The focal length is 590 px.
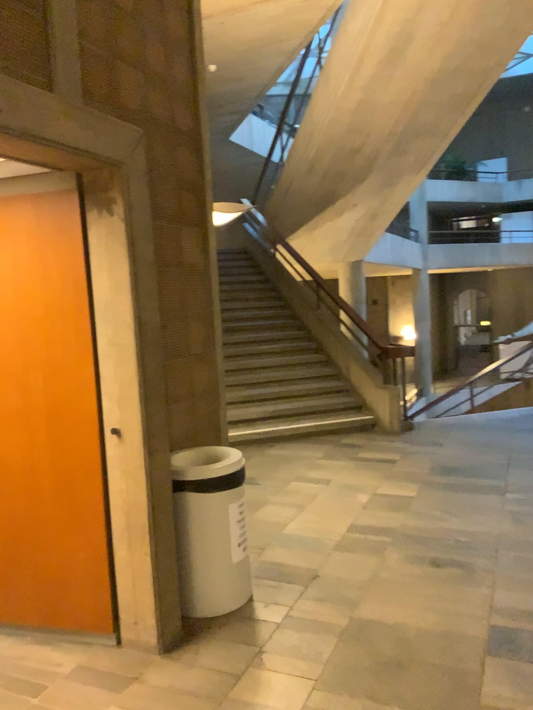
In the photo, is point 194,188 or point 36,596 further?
point 194,188

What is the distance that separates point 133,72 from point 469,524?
327cm

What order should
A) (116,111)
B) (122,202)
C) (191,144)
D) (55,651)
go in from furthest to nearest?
(191,144) > (116,111) > (55,651) > (122,202)

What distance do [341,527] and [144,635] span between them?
157 cm

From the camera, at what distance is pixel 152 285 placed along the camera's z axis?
2.58 metres

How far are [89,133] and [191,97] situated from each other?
4.77ft

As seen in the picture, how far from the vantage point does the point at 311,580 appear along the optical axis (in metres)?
3.14

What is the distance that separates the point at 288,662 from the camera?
97.0 inches

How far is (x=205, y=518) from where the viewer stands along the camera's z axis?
2.86 m

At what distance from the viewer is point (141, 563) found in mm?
2582

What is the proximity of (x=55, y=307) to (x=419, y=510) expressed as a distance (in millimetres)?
2733

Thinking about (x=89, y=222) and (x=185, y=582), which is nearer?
(x=89, y=222)

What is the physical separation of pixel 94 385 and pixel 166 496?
0.58 metres

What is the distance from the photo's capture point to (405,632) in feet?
8.59

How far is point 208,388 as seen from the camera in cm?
364

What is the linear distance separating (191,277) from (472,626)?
7.68ft

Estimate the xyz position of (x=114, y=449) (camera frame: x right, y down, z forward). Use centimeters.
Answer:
(-66, 44, 258)

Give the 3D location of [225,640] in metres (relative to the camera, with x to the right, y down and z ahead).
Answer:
(-0.18, 1.31, 2.65)

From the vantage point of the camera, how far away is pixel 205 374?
3.63m

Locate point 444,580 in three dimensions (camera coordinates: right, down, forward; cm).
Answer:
(92, 120, 306)

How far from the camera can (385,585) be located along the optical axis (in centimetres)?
303

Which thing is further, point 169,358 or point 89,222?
point 169,358

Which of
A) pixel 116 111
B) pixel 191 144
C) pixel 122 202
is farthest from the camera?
pixel 191 144
